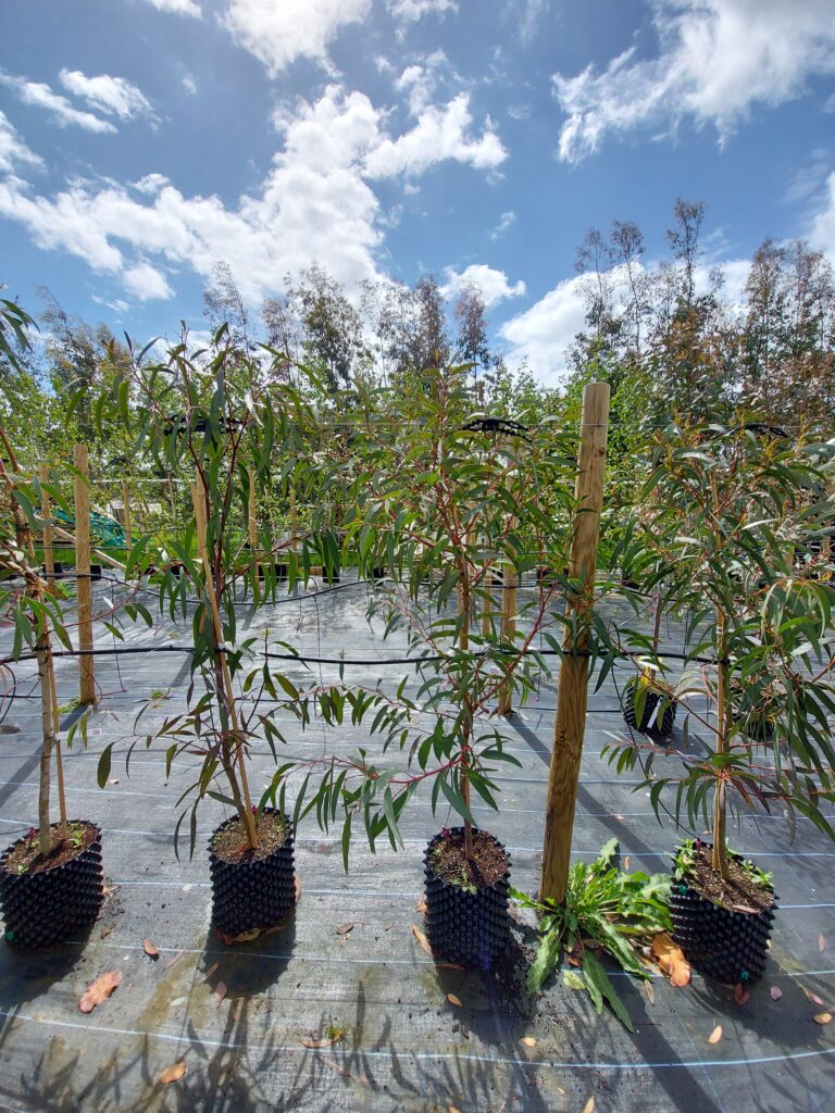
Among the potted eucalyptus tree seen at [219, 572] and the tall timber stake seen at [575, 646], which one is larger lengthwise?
In real life, the potted eucalyptus tree.

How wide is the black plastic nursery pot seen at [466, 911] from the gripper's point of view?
0.7 ft, roughly.

